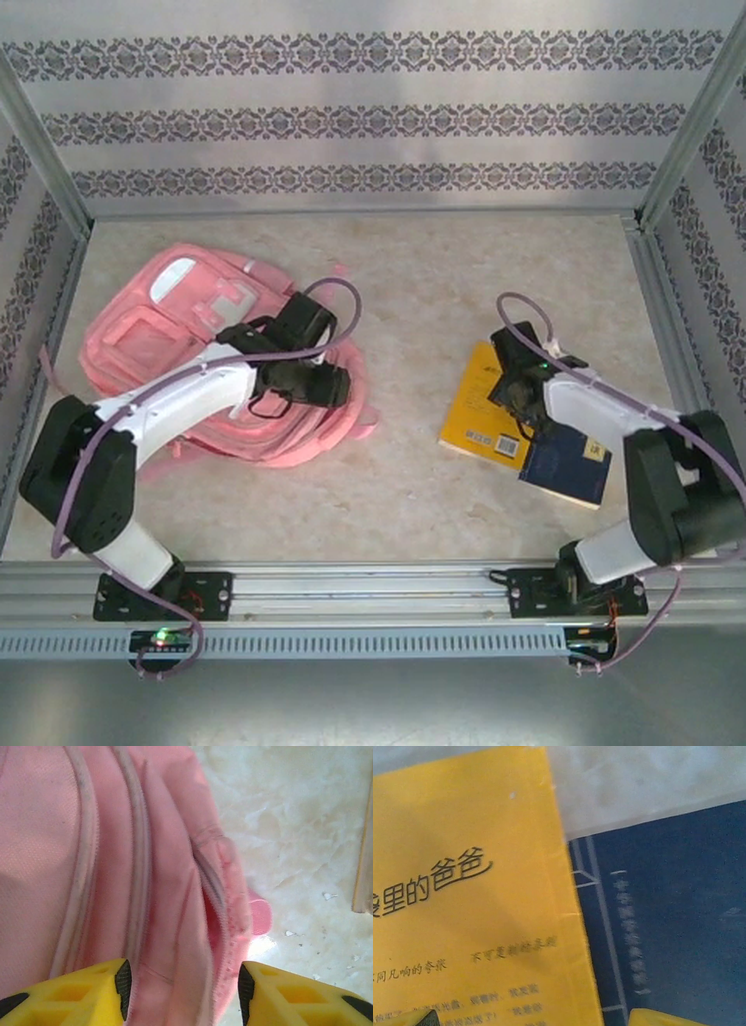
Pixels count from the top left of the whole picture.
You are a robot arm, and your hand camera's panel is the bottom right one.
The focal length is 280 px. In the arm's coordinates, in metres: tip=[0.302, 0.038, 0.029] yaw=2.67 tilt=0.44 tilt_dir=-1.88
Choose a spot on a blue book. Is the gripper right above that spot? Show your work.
Blue book: pixel (679, 922)
Spot straight below the gripper: (535, 1012)
Gap right in the picture ≈ 0.056 m
Gap up in the picture ≈ 0.033 m
Picture right, in the arm's axes = (cos(yaw), sin(yaw)) = (cos(2.67), sin(2.67)) = (-0.891, 0.454)
Picture up, in the arm's axes = (-sin(yaw), cos(yaw)) = (-0.454, -0.891)
Move = gap right × picture right + gap up × picture up = 0.056 × (-0.891, 0.454) + 0.033 × (-0.454, -0.891) = (-0.065, -0.004) m
Goal = tip + move = (0.302, 0.038) + (-0.065, -0.004) = (0.237, 0.034) m
Distance to move = √((-0.065)² + (-0.004)²) = 0.065 m
Lined up (within 0.02 m)? 0.065 ≥ 0.02, so no
